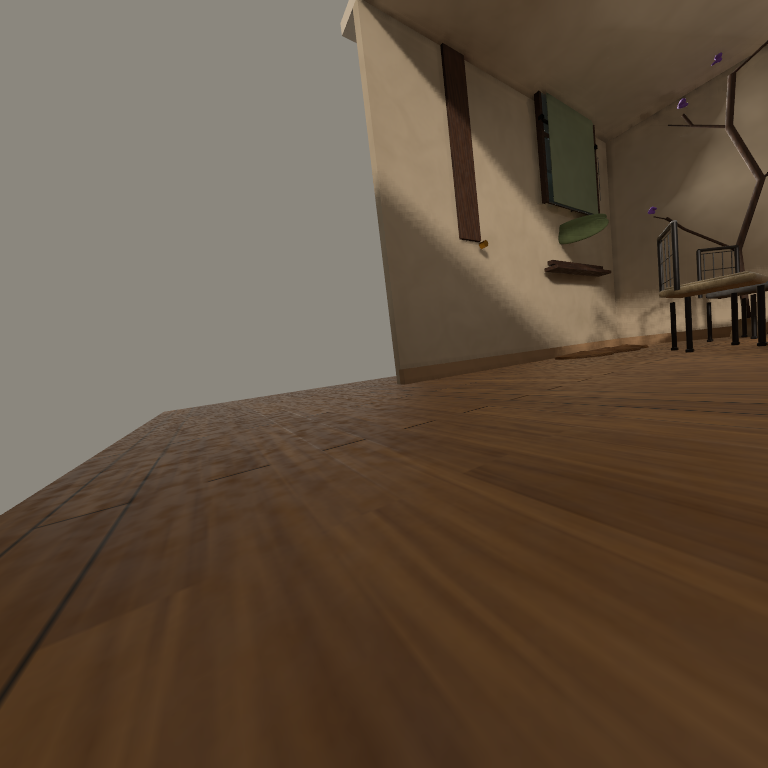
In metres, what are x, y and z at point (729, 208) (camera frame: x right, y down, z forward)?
(4.109, -2.087, 3.485)

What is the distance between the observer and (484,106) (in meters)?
3.026

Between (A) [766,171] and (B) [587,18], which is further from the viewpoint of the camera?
(A) [766,171]

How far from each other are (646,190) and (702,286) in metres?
3.052

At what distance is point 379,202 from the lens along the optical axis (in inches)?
95.11

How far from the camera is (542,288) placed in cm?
356.3

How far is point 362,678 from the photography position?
0.200 metres

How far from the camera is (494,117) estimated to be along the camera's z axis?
310.6 cm

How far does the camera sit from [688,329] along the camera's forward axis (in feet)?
7.294

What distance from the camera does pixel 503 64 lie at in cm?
297.2

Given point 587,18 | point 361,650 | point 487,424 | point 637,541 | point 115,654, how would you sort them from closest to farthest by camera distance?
1. point 361,650
2. point 115,654
3. point 637,541
4. point 487,424
5. point 587,18

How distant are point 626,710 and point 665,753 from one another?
0.063 ft

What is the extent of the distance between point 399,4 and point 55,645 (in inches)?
154.72

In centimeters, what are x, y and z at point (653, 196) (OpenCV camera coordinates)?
(370.3, -257.7, 402.7)

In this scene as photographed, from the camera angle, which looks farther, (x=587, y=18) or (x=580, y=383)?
(x=587, y=18)

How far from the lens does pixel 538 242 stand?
3.518 meters

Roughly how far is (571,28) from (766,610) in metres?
4.498

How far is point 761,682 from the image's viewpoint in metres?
0.171

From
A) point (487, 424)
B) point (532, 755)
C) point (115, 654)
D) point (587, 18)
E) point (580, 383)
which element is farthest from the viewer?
point (587, 18)

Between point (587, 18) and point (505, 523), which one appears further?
point (587, 18)

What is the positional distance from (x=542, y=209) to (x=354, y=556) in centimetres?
442.9

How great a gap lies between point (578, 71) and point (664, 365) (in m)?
3.622

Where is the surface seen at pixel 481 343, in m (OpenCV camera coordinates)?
(1.002, -0.416, 3.012)
